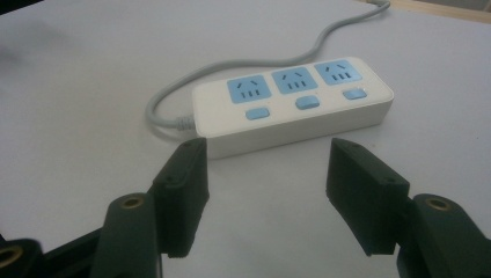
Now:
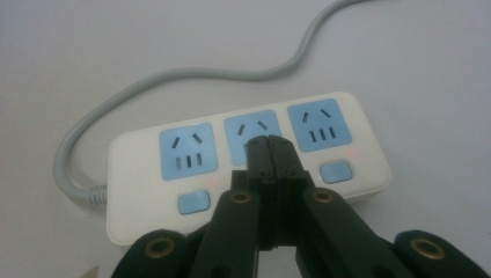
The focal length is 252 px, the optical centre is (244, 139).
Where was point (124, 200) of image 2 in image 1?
[207, 115]
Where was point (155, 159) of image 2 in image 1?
[226, 94]
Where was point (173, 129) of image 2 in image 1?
[236, 79]
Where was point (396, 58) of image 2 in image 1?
[385, 49]
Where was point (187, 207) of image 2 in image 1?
[252, 116]
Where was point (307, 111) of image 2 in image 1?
[328, 66]
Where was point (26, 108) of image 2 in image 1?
[118, 88]
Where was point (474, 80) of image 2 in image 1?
[444, 58]
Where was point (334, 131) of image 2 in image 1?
[348, 74]
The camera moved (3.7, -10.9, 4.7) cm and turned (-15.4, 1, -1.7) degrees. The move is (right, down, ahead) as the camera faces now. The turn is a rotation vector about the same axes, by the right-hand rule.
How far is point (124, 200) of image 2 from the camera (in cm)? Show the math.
Match in image 1: (207, 115)
Lens distortion: small
Without the rotation = (207, 115) rotated by (15.4, -1, 1.7) degrees = (202, 42)
Disparity in y = 42 - 200 = -158 px
Pixels from centre = 42 - 139 = -97 px
Depth = (focal length · move down - pixels from centre · move ahead) / disparity = (252 · (-10.9) - (-97) · 4.7) / (-158) = (-2746.8 - (-455.9)) / (-158) = -2290.9 / (-158) = 14.5 cm
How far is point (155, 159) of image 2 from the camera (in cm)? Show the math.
Match in image 1: (226, 94)
Lens distortion: small
Without the rotation = (226, 94) rotated by (15.4, -1, 1.7) degrees = (222, 18)
Disparity in y = 18 - 159 = -141 px
Pixels from centre = 18 - 139 = -121 px
Depth = (focal length · move down - pixels from centre · move ahead) / disparity = (252 · (-10.9) - (-121) · 4.7) / (-141) = (-2746.8 - (-568.7)) / (-141) = -2178.1 / (-141) = 15.4 cm
